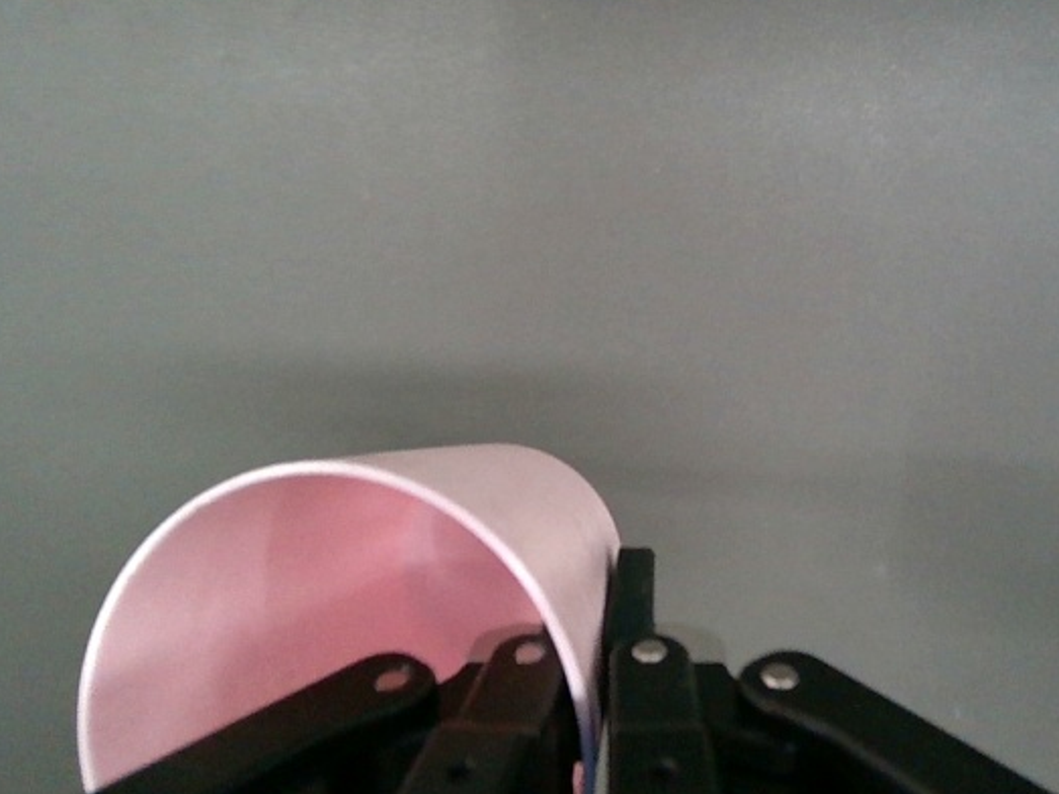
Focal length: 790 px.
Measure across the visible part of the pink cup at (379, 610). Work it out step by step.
True size ≈ 9.0 cm
Opposite edges: (93, 628), (604, 597)
Size in the image = √((604 − 93)² + (628 − 597)²) = 512 px
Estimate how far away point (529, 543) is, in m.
0.133
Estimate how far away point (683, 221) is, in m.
0.370
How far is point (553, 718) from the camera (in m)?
0.108
